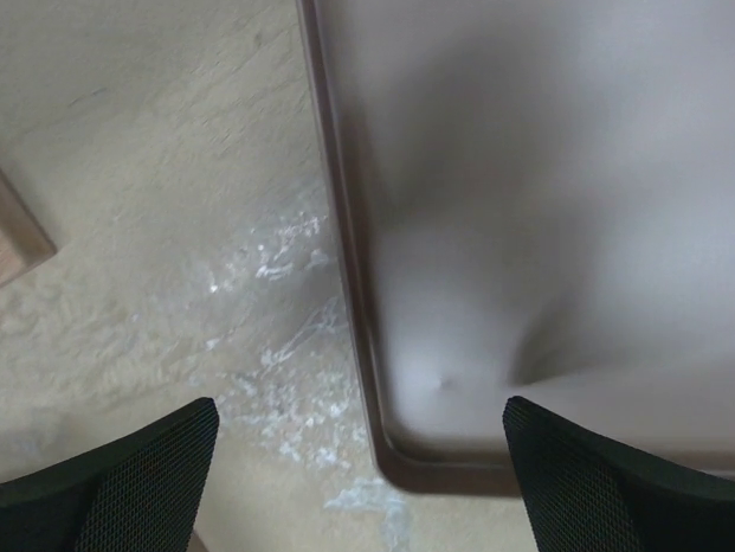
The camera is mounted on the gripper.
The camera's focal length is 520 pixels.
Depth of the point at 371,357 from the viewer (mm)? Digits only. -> 168
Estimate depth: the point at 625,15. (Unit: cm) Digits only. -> 11.9
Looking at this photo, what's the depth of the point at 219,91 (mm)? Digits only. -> 147
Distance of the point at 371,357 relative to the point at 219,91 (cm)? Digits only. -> 9.3
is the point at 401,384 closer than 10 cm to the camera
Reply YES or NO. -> NO
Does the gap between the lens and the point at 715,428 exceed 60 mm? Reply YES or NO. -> YES
